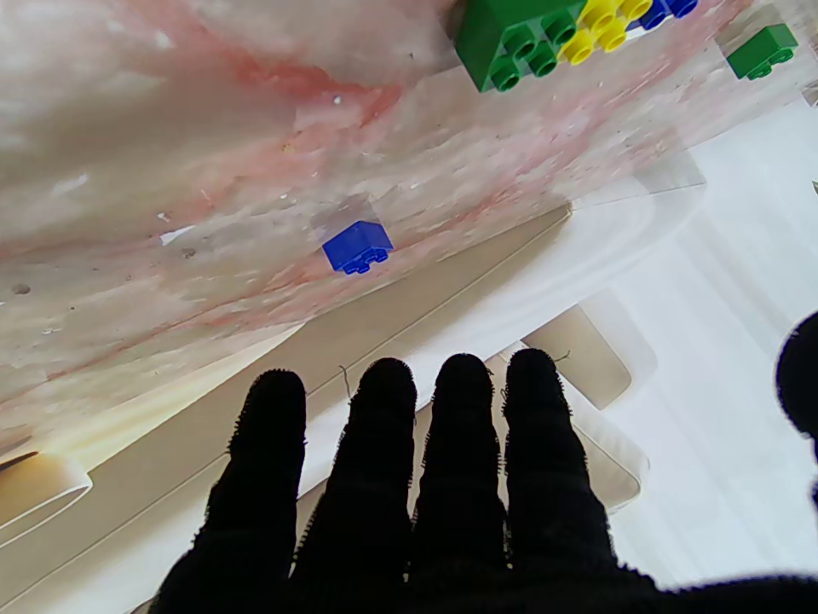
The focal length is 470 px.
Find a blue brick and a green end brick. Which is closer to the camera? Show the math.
Blue brick: pixel (359, 248), depth ~ 29.0 cm
Green end brick: pixel (515, 35), depth ~ 14.8 cm
Compare the depths: 14.8 < 29.0
Answer: green end brick
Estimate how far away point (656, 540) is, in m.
0.519
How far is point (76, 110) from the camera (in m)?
0.115
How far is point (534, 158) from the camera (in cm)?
34.4
